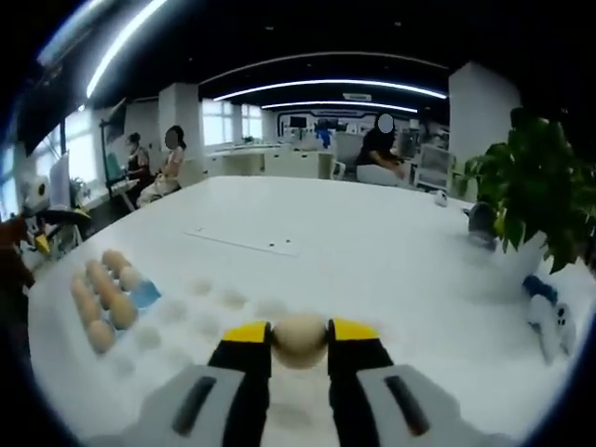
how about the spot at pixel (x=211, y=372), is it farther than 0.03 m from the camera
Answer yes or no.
yes

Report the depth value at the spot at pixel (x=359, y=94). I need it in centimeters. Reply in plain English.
Measured from the camera, the spot at pixel (x=359, y=94) is 445.0 cm away.

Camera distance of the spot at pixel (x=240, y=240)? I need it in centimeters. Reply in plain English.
The spot at pixel (x=240, y=240) is at a depth of 38.8 cm.

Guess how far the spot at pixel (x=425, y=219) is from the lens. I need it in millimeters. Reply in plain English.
From where the picture was taken, the spot at pixel (x=425, y=219) is about 474 mm away.

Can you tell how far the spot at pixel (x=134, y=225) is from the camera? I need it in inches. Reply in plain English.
From where the picture was taken, the spot at pixel (x=134, y=225) is about 18.5 in away.

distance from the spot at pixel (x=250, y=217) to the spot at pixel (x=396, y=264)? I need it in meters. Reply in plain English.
Measured point to point, the spot at pixel (x=250, y=217) and the spot at pixel (x=396, y=264) are 0.360 m apart.

